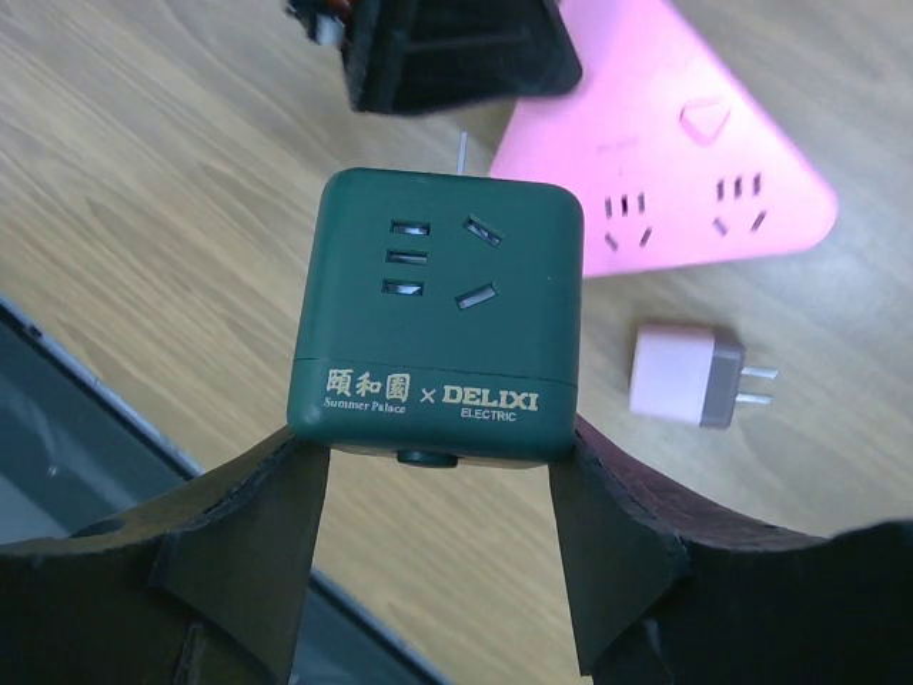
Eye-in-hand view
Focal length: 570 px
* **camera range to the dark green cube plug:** 10.9cm
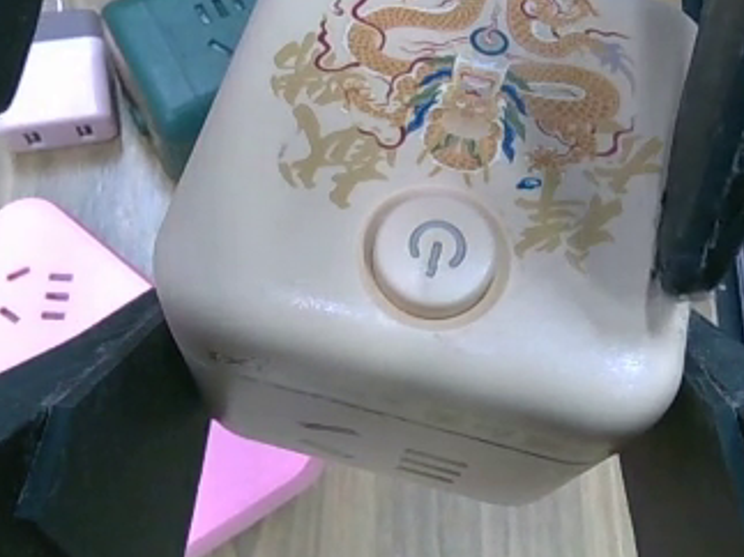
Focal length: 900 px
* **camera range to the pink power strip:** 28.8cm
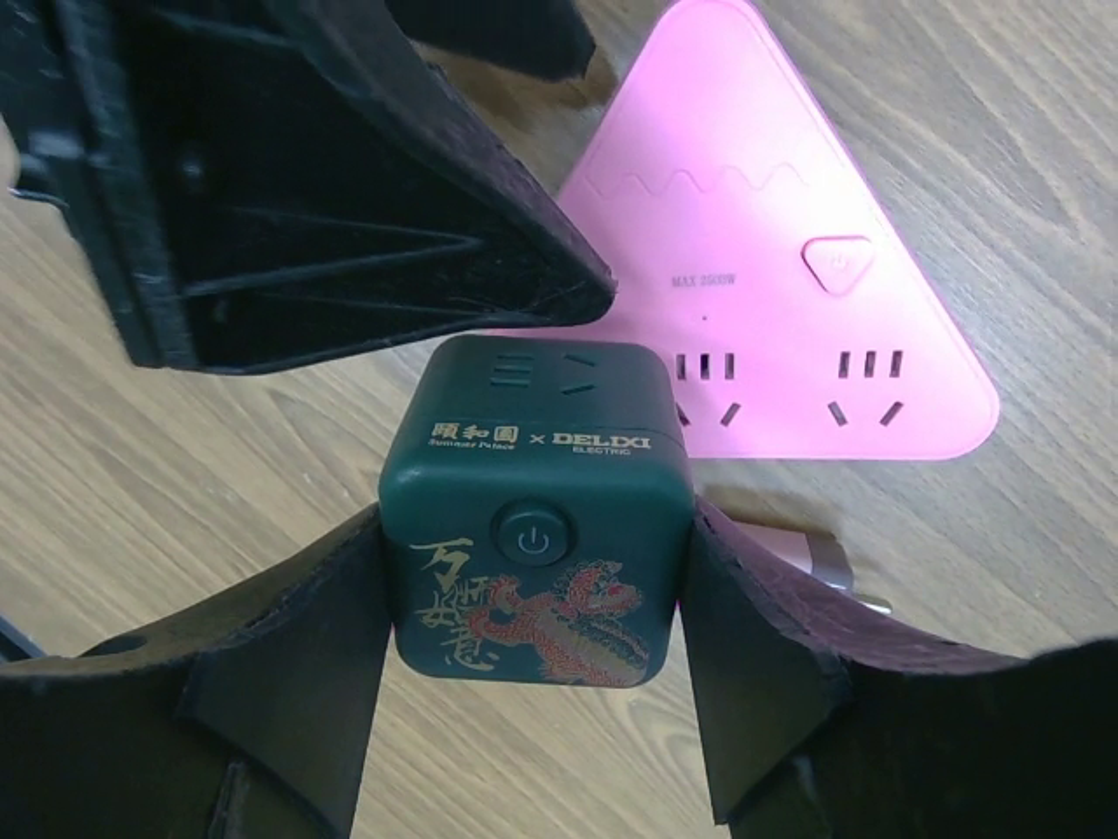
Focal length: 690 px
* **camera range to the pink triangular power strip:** 17.4cm
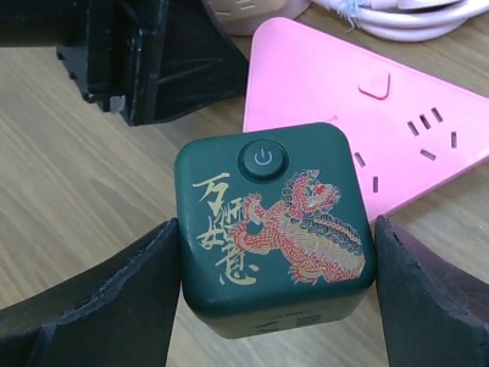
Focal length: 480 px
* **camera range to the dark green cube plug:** 13.7cm
